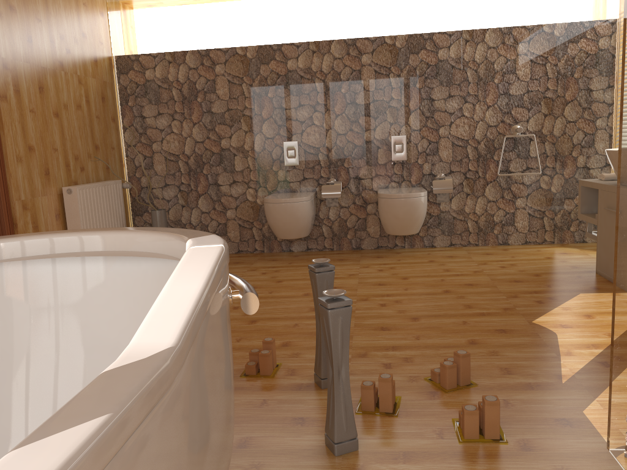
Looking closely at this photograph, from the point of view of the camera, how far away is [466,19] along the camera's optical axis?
4178 millimetres

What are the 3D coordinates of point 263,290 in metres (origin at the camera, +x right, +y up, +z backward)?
(-0.32, -0.35, -3.43)

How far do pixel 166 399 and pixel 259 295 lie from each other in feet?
8.36

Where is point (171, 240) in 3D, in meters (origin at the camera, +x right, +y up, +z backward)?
(-0.35, -0.01, -1.35)

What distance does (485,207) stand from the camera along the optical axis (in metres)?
4.40

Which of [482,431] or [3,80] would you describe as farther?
[3,80]

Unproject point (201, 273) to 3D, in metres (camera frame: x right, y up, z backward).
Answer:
(-0.21, -0.07, -1.04)

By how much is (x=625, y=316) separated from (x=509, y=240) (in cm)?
313

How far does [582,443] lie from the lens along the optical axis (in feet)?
5.15

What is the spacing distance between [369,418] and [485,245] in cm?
298

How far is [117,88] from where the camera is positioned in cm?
455

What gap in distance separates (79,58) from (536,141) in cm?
349

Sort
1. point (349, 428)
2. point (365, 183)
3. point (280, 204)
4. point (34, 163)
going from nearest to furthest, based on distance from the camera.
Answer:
1. point (349, 428)
2. point (34, 163)
3. point (280, 204)
4. point (365, 183)

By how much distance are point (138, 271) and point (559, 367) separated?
1.61 metres

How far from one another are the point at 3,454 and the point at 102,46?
147 inches

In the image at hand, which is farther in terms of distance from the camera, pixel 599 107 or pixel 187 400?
pixel 599 107

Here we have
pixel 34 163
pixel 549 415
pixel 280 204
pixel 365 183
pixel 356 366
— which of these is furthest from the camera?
pixel 365 183

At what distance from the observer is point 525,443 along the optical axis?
159cm

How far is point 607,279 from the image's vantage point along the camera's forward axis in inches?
129

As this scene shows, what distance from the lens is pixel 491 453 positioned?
154 cm

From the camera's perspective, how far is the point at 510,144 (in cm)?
429

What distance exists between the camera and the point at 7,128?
3.18m

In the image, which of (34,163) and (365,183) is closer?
(34,163)
